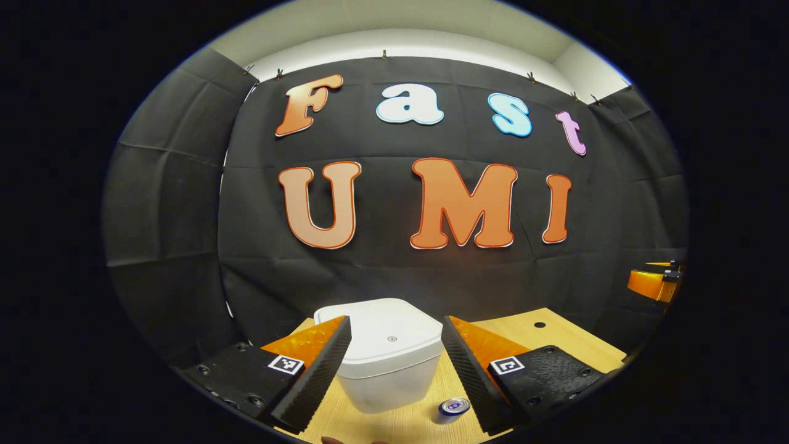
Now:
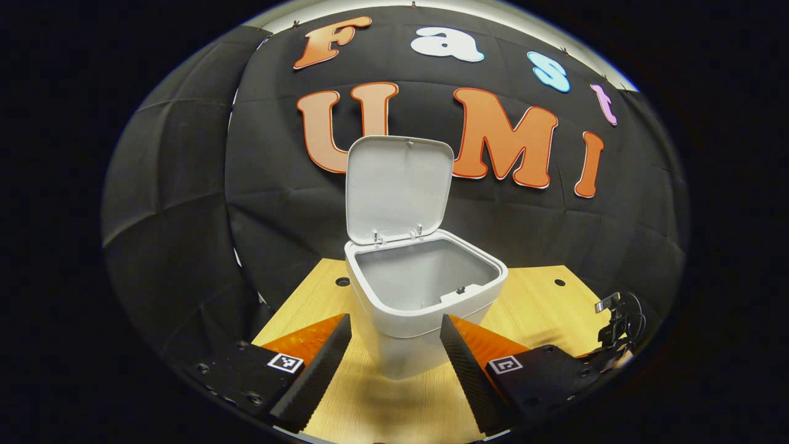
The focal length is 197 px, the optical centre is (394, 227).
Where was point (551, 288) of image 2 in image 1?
[531, 331]
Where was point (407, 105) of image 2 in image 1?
[371, 182]
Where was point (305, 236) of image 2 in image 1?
[290, 298]
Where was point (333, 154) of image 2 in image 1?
[311, 230]
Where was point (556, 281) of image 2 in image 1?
[536, 324]
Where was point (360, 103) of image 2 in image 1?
[330, 183]
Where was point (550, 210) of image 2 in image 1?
[519, 263]
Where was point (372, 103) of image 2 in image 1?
[340, 184]
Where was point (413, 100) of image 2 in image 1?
[377, 176]
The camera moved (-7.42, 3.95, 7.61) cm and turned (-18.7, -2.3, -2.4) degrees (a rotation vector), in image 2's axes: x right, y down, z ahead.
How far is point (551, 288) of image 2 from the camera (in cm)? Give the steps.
In image 1: (531, 331)
Lens distortion: too large to triangulate
Depth ≈ 55.8 cm
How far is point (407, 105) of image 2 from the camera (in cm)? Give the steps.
In image 1: (371, 182)
Lens distortion: too large to triangulate
Depth ≈ 44.1 cm
